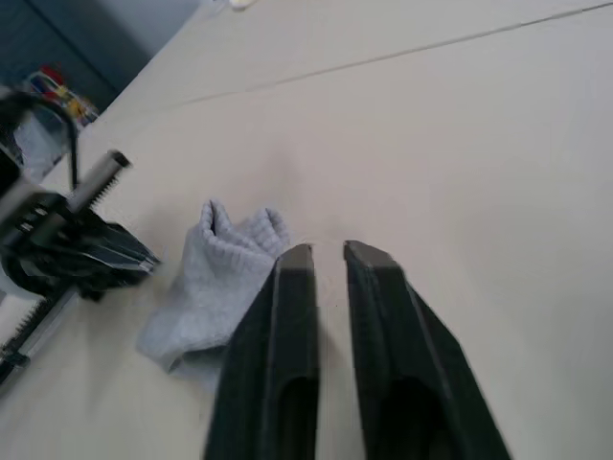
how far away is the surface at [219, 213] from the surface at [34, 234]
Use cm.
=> 10.7
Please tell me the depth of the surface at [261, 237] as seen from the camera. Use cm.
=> 20.4
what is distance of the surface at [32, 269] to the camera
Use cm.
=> 22.5
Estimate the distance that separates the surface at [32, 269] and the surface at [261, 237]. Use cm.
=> 14.3
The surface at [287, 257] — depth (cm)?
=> 9.0
